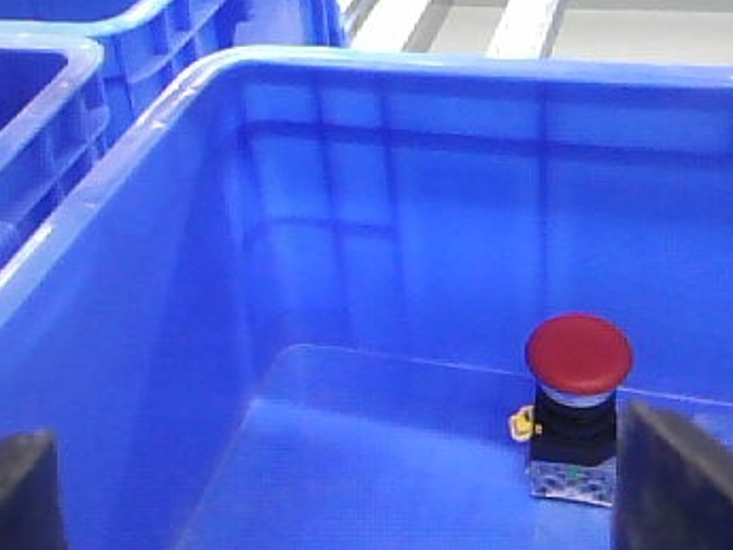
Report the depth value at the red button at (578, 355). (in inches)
15.0 inches.

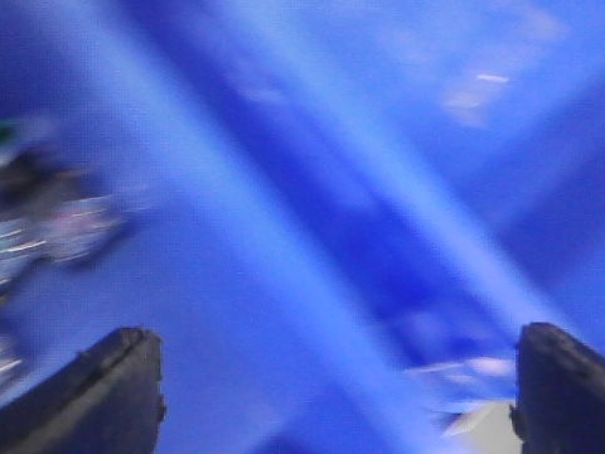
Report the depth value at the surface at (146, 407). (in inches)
4.3 inches.

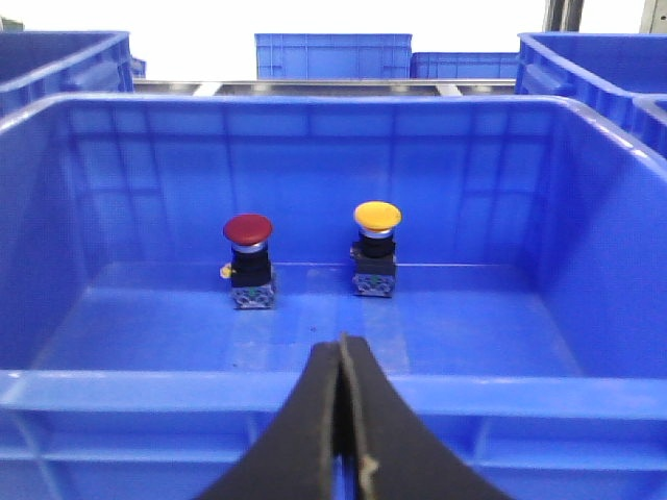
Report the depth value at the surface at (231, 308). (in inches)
16.6 inches.

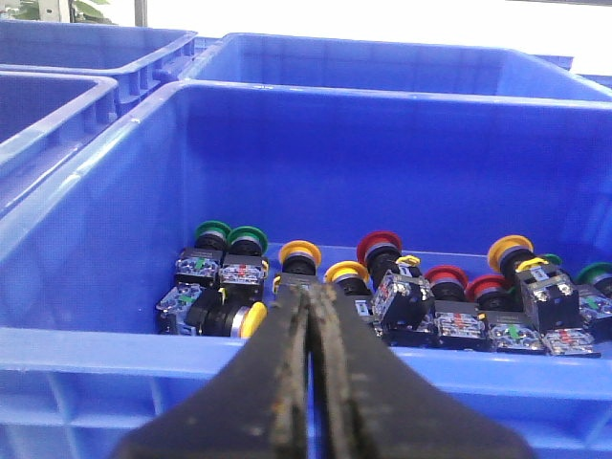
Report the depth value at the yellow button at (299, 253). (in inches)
16.0 inches.

